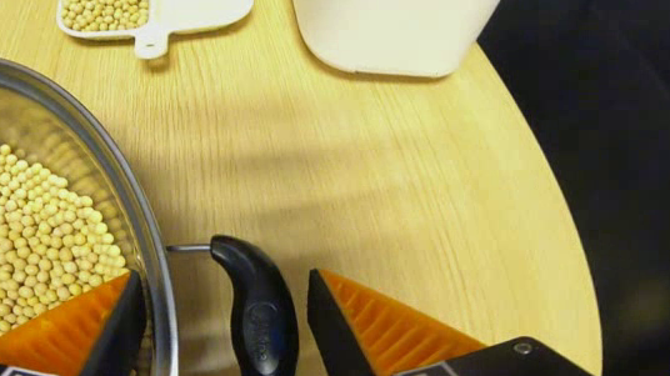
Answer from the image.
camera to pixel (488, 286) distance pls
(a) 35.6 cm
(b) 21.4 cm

b

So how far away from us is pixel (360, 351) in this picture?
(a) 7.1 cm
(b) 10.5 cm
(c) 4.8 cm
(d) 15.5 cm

b

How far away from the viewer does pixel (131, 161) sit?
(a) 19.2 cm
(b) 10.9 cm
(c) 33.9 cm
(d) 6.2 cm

a

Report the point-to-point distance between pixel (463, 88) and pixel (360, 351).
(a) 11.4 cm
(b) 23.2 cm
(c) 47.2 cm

b

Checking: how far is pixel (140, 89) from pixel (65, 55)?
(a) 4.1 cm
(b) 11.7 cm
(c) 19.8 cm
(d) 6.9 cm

d

